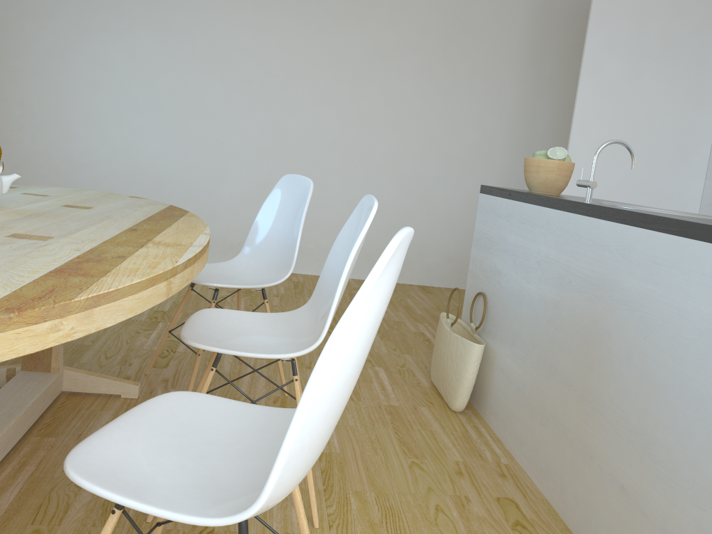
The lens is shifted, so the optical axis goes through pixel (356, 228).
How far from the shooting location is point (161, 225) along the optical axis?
6.12ft

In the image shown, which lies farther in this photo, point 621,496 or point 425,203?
point 425,203

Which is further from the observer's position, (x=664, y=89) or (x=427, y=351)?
(x=664, y=89)

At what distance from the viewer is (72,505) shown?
163 centimetres

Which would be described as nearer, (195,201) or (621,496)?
(621,496)

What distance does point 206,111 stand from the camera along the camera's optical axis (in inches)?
190

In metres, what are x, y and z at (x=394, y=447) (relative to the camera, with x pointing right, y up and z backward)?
(0.14, -0.78, -2.19)

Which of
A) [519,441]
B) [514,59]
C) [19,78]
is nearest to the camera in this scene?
[519,441]

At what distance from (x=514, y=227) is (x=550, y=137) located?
3.05 metres

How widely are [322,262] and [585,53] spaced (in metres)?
2.54

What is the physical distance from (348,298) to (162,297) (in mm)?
3199

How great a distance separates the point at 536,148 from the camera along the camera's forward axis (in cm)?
523

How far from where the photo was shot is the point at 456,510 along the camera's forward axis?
1.84 m

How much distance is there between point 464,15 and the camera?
16.4 feet

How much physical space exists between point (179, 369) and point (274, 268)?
2.06 ft

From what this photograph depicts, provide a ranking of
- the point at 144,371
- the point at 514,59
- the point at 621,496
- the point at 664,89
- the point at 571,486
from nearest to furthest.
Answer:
the point at 621,496
the point at 571,486
the point at 144,371
the point at 664,89
the point at 514,59

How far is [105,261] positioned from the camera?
1274 mm

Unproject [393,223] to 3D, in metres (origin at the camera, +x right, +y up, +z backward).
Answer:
(0.32, 0.04, -5.15)

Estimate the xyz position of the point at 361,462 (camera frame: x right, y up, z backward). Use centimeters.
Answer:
(2, -78, -205)

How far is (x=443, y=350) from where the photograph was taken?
2696mm

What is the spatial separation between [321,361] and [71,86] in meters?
4.57

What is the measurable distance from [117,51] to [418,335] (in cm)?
313

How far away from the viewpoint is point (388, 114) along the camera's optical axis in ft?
16.5
